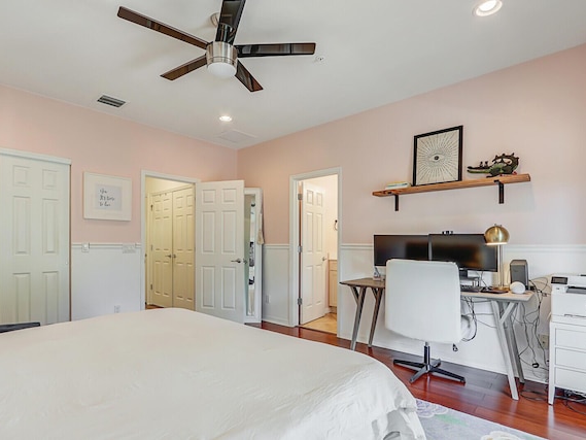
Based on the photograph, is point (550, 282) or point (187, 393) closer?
point (187, 393)

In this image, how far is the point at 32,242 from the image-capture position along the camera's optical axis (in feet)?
10.7

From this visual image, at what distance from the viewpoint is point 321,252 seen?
5085mm

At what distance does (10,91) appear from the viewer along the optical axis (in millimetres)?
3102

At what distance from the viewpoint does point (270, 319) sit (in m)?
4.74

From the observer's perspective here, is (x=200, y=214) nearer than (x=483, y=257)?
No

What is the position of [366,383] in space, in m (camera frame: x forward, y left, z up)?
(1.24, -0.26, -0.59)

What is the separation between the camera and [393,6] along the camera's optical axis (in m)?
2.14

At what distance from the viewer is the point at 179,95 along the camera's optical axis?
3353 mm

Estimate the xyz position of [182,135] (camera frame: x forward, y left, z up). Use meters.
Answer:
(4.55, 1.51, 1.15)

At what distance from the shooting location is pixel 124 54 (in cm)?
258

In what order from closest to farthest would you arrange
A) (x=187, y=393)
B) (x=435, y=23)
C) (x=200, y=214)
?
(x=187, y=393), (x=435, y=23), (x=200, y=214)

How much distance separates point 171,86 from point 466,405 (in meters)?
3.54

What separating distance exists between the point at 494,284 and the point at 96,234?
4010 millimetres

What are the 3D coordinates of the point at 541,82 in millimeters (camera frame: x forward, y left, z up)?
(2818, -2000, 1106)

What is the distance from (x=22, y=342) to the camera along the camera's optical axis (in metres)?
1.55

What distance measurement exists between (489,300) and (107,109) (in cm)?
411

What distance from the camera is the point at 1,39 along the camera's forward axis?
235 centimetres

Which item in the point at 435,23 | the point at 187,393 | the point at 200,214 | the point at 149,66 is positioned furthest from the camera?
the point at 200,214

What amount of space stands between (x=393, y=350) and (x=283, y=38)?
3.09 meters

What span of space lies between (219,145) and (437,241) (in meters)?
3.33

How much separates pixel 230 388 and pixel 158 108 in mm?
3390

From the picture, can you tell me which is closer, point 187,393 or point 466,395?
point 187,393
